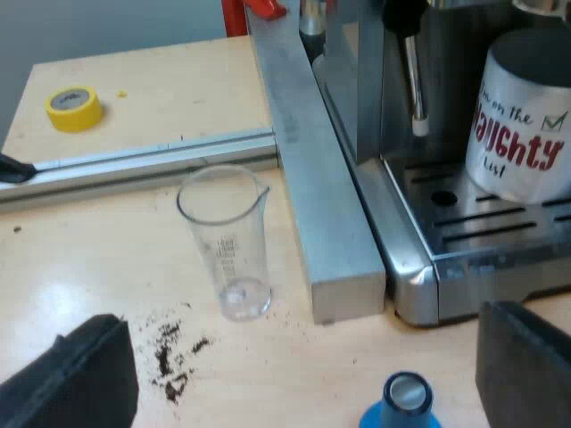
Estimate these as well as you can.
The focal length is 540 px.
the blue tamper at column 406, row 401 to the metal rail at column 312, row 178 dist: 0.204m
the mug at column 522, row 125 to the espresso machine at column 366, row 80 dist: 0.110m
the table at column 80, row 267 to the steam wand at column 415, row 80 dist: 0.309m
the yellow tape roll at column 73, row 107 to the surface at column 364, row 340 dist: 0.409m
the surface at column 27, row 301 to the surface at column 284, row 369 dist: 0.220m
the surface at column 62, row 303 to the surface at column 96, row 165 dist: 0.145m
